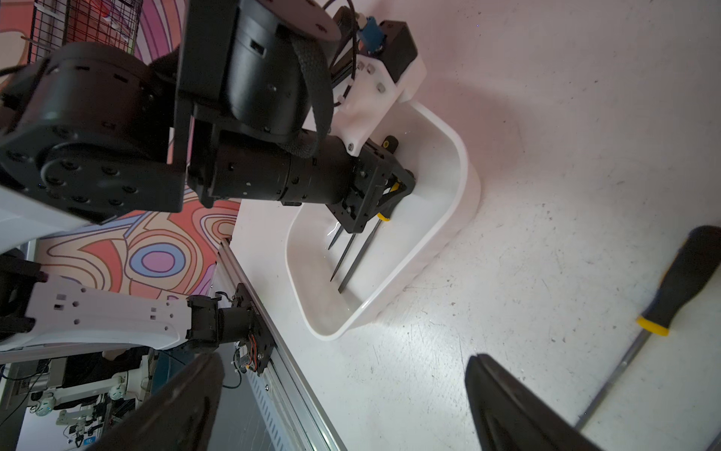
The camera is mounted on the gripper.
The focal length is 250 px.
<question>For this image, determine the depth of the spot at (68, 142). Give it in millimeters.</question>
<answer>Maybe 115 millimeters.</answer>
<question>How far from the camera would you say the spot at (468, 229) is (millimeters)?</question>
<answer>It's about 243 millimeters away.</answer>
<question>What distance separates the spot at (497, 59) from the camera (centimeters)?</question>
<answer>Around 24.7 centimeters.</answer>
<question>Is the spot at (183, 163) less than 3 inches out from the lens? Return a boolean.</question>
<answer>false</answer>
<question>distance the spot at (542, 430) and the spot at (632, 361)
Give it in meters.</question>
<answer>That's roughly 0.169 meters.</answer>
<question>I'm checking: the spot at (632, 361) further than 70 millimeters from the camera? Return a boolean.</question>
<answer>true</answer>
